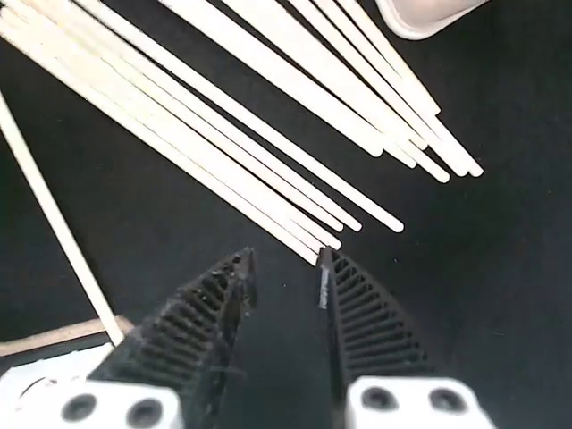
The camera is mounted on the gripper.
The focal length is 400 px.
What distance separates point (420, 290) from the camera?
(a) 8.9 inches (b) 4.4 inches
Answer:
(a)
What's the camera's distance to the piled chopsticks at pixel (269, 171)?
(a) 7.7 inches (b) 13.5 inches
Answer:
(a)
Tell me how far into the scene point (258, 129) sits, measured from the camera.
(a) 3.7 inches (b) 7.5 inches (c) 15.5 inches
Answer:
(b)
What depth does the camera see point (553, 391) at?
(a) 10.1 inches (b) 4.7 inches (c) 1.0 inches (d) 2.2 inches
Answer:
(a)
